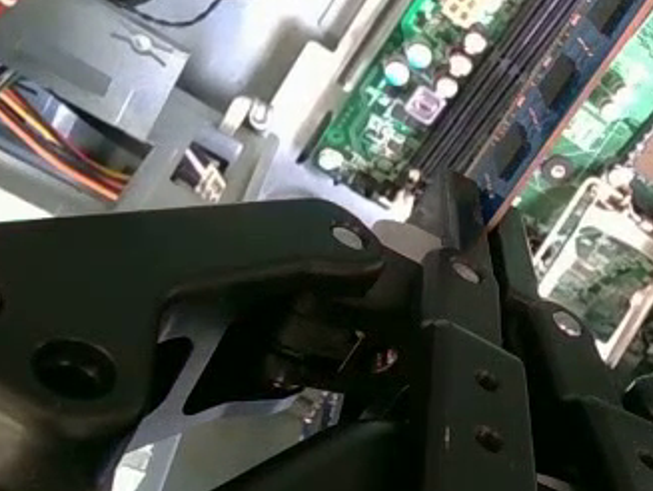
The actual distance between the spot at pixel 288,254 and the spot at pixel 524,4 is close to 18.5 centimeters.
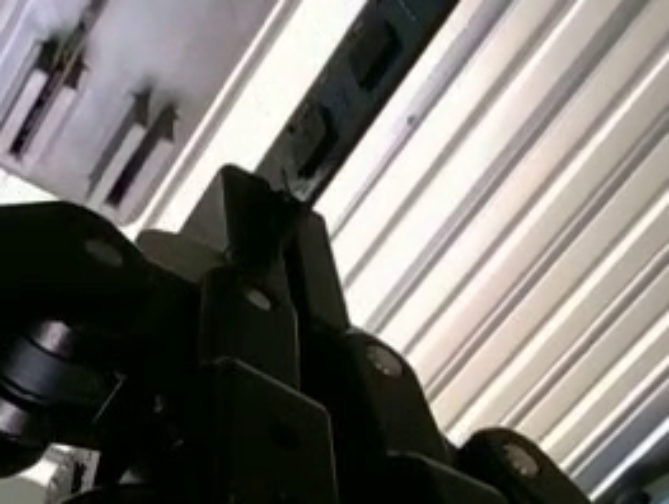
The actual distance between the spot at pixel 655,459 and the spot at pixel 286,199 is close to 35.3 centimeters.
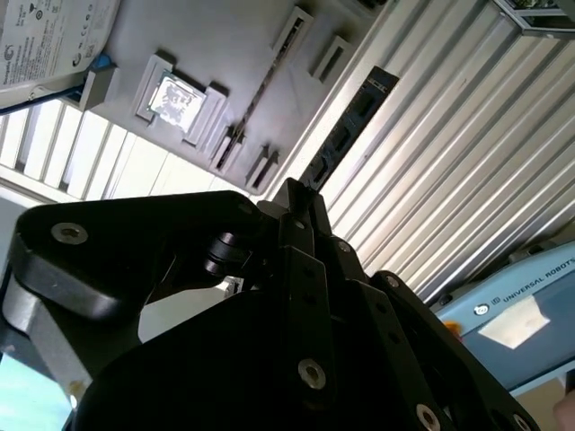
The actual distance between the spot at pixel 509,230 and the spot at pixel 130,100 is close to 40.1 centimeters.
